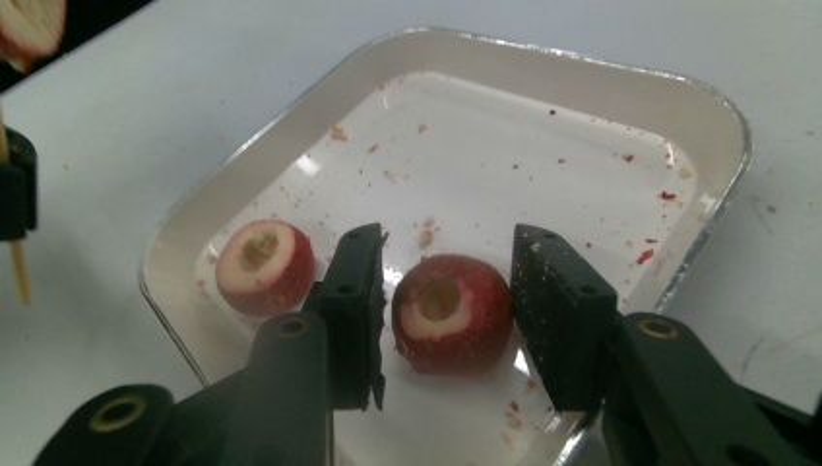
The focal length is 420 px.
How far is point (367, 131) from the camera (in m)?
0.176
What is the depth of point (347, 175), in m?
0.163
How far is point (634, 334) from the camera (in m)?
0.062
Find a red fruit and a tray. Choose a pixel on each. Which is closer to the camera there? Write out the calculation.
Red fruit: pixel (452, 317), depth ≈ 8.7 cm
Tray: pixel (464, 134), depth ≈ 15.7 cm
Depths: 8.7 < 15.7
Closer: red fruit
